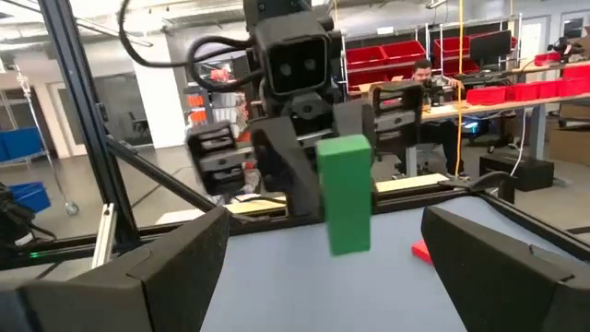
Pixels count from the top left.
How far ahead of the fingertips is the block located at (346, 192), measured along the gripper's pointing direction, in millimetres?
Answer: 45
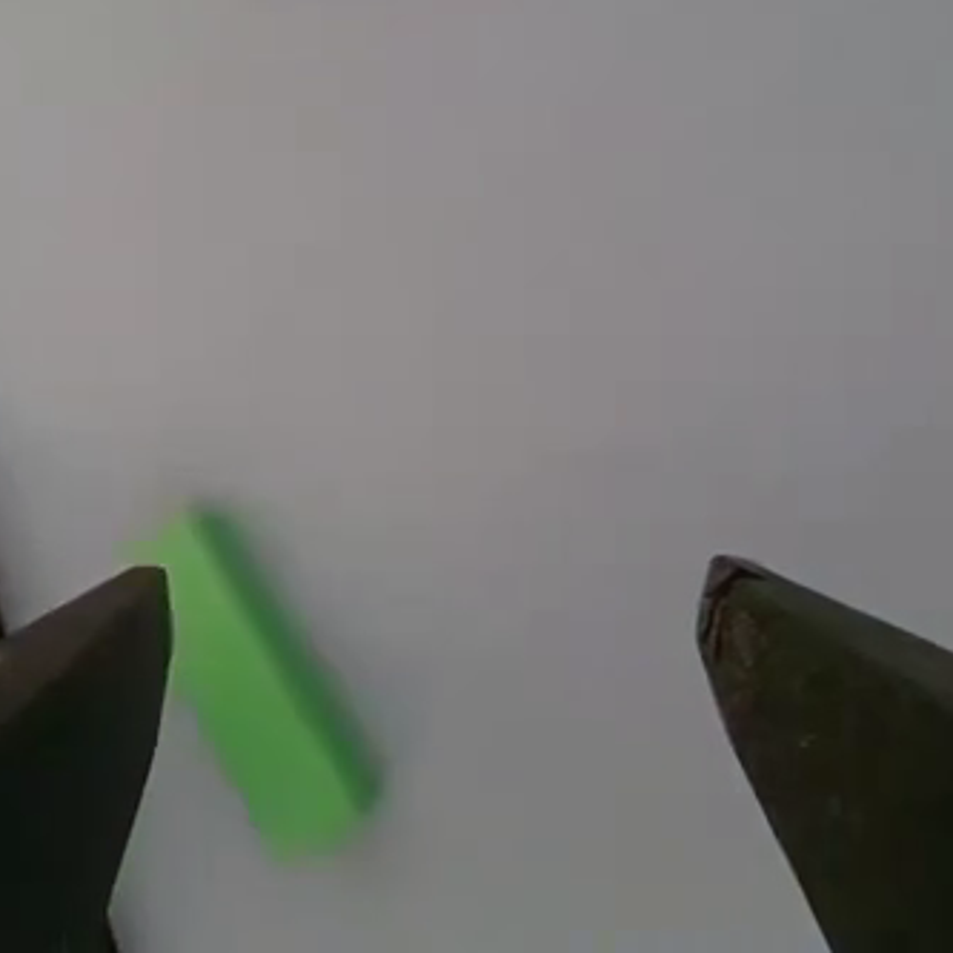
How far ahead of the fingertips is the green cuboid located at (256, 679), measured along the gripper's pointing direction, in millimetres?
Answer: 73
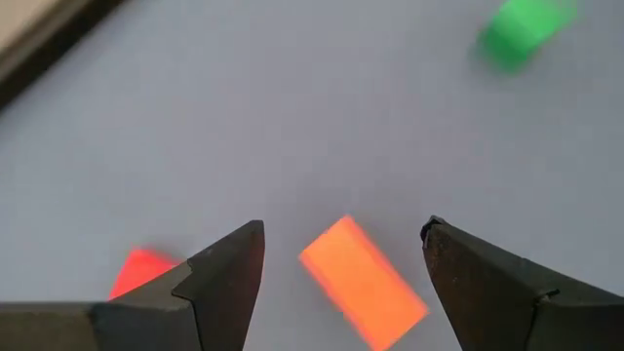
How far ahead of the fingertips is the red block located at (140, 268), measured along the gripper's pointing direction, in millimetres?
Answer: 52
